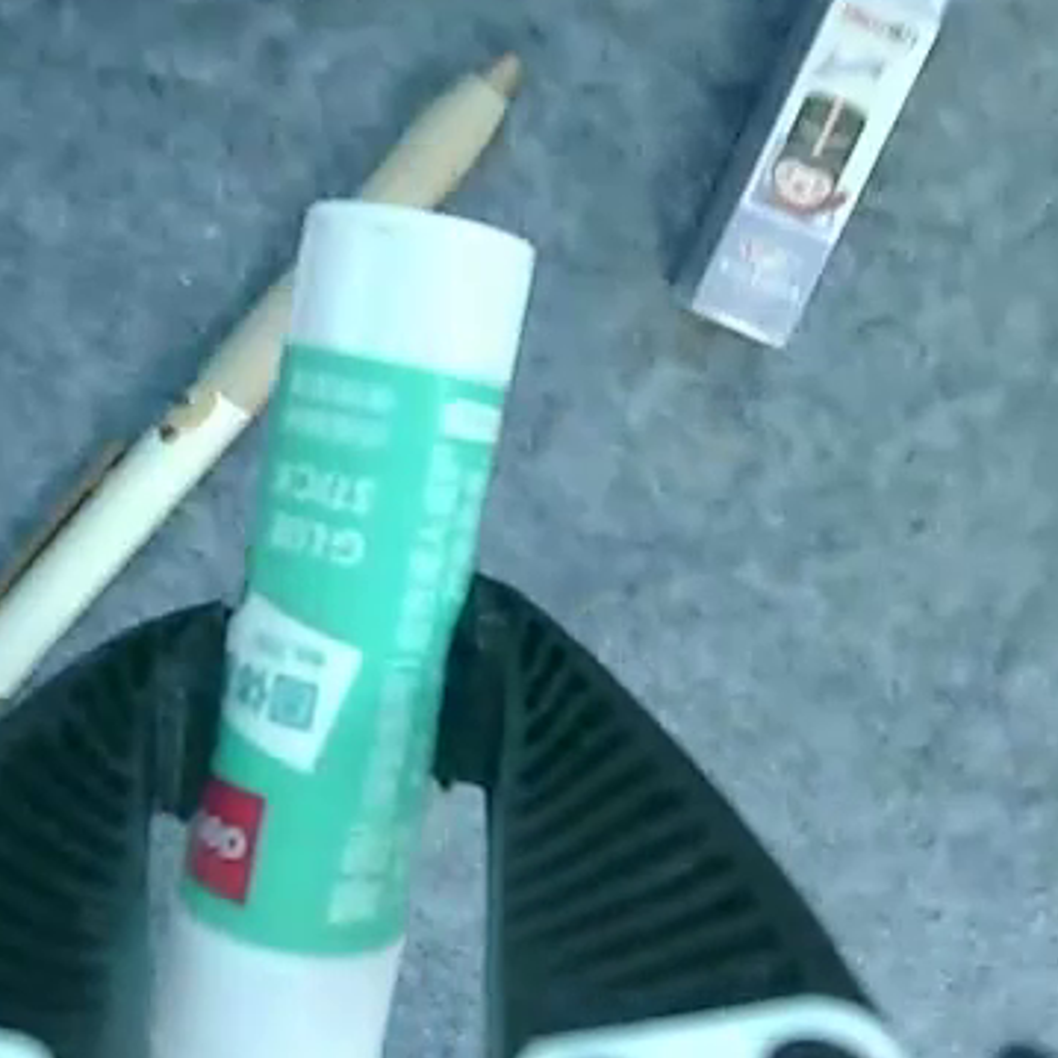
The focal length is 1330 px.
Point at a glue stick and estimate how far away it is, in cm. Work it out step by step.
Pixel: (281, 962)
Endpoints: (227, 636), (441, 678)
Size in pixels = sqrt((441 - 227)^2 + (678 - 636)^2) = 218 px
Physical size ≈ 1.9 cm
Distance from the camera = focal length * physical size / size in pixels = 1330 * 1.9 / 218 = 11.6 cm
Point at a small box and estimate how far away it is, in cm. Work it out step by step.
Pixel: (817, 131)
Endpoints: (760, 105), (875, 159)
Size in pixels = sqrt((875 - 760)^2 + (159 - 105)^2) = 127 px
Physical size ≈ 1.8 cm
Distance from the camera = focal length * physical size / size in pixels = 1330 * 1.8 / 127 = 18.9 cm
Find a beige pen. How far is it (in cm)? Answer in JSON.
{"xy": [137, 484], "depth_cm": 20.9}
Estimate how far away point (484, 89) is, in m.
0.201
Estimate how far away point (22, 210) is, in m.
0.211
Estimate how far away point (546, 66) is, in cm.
20.8
